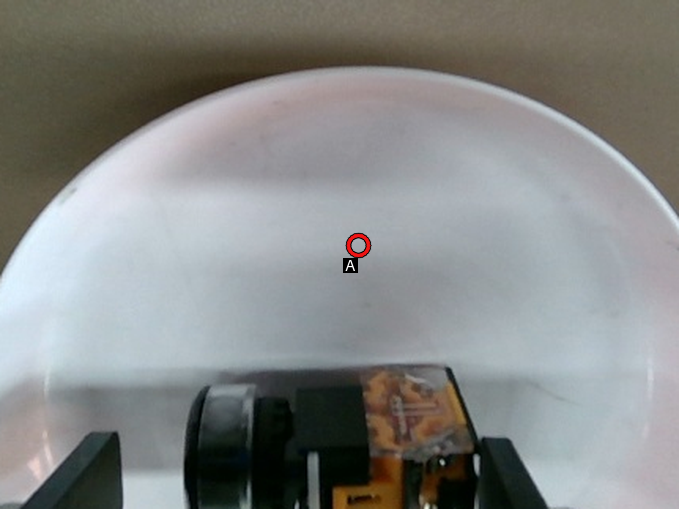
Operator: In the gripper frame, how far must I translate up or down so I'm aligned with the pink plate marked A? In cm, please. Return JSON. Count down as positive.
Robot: {"down_cm": -5.7}
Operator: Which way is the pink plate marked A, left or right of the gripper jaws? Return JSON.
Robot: {"result": "right"}
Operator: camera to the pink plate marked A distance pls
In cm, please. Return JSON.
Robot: {"result_cm": 15.2}
